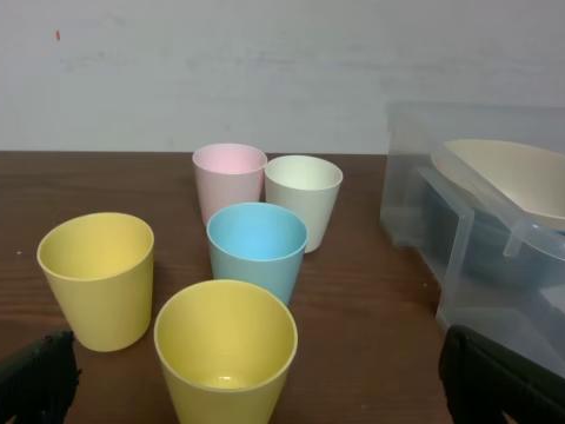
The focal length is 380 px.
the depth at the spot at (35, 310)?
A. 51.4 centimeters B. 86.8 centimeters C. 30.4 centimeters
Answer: C
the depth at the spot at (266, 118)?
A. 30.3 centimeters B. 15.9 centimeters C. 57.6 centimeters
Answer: C
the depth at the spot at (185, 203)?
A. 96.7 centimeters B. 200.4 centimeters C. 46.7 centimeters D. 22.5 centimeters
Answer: C
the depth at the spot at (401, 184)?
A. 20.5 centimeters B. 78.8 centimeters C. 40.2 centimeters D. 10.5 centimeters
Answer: C
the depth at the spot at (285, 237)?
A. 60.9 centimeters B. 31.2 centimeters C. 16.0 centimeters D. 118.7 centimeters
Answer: B
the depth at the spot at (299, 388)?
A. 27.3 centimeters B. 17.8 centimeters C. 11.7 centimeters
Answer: A
